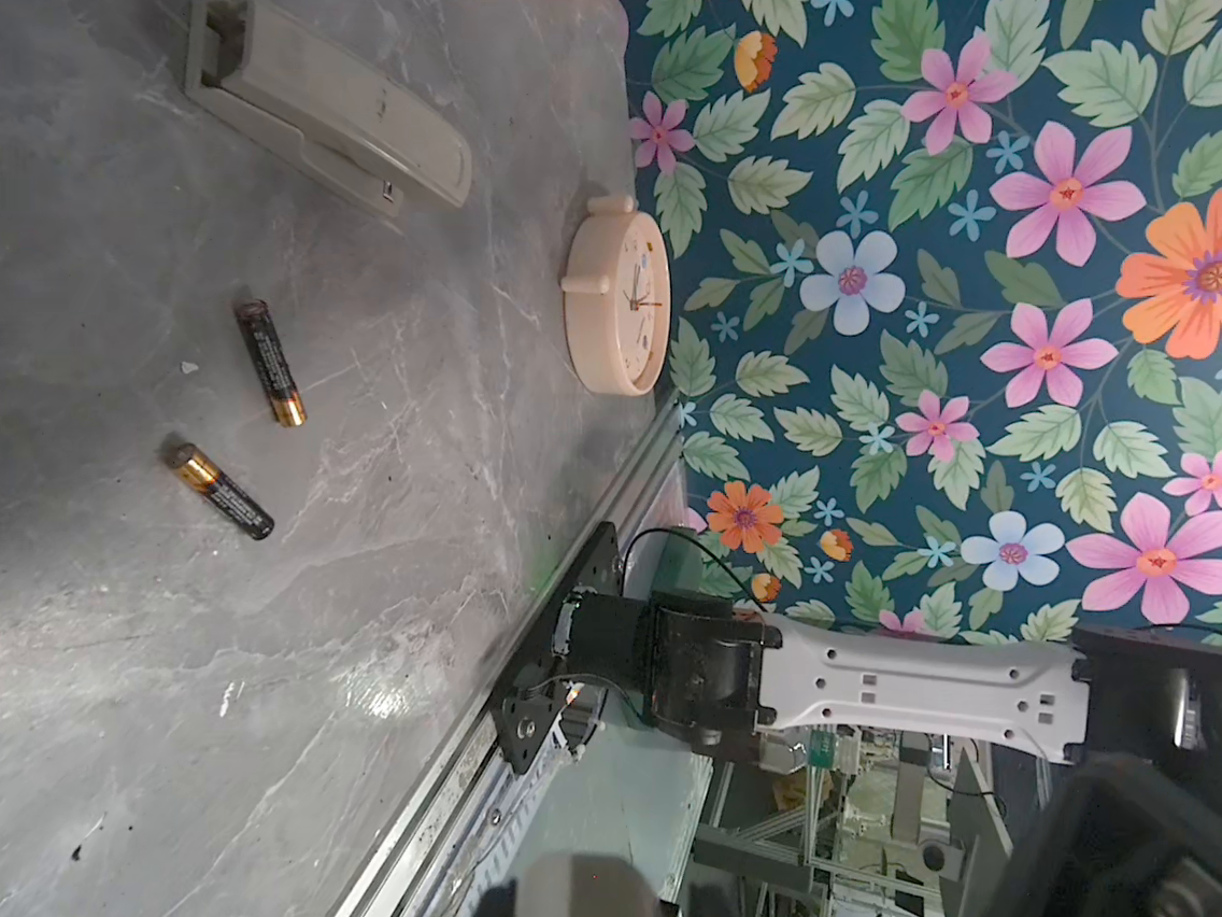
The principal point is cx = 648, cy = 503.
Input: Determine the vector, in m, from the camera's origin to the batteries, with components along x right, y down, z forward.
Output: (-0.125, -0.053, 0.266)
